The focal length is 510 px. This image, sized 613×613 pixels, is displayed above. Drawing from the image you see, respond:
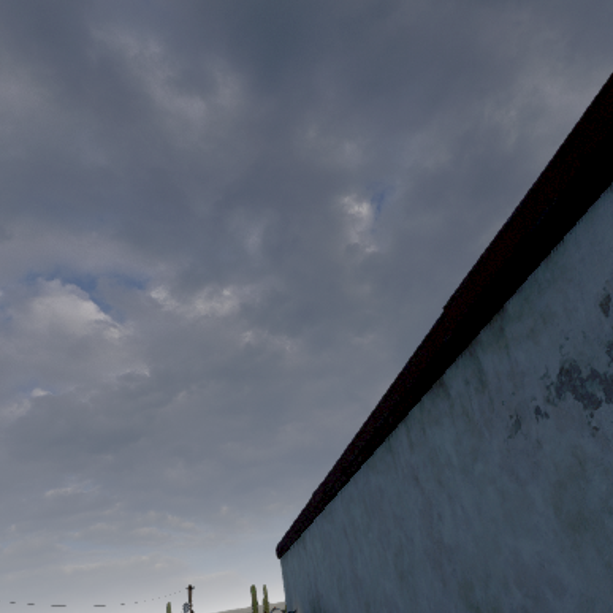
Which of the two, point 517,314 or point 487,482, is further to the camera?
point 487,482

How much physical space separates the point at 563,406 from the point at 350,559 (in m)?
4.35

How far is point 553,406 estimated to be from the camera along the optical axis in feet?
7.31

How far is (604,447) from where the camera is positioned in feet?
6.30

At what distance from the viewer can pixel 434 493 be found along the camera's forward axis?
345cm

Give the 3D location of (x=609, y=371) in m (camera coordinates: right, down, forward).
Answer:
(1.22, 0.27, 1.91)

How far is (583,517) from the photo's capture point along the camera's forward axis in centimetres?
202

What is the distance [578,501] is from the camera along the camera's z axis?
80.8 inches

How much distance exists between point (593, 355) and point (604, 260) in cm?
39

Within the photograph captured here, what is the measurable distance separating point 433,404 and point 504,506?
0.96 m

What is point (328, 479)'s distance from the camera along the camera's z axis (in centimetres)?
619

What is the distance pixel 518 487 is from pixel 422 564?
1.63 meters

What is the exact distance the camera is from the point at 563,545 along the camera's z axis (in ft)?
7.04

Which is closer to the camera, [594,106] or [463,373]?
[594,106]

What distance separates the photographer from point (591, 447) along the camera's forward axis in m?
1.99

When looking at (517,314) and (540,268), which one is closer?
(540,268)

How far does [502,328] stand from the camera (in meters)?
2.63

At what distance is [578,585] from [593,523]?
33 cm

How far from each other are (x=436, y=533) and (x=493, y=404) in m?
1.31

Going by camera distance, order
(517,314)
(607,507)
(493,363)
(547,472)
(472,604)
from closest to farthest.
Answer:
(607,507), (547,472), (517,314), (493,363), (472,604)

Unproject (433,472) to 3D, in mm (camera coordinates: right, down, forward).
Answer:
(928, 1216, 3473)

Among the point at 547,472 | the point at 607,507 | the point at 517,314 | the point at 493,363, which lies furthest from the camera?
the point at 493,363

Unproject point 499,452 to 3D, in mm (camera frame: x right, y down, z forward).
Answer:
(1086, 822, 2656)
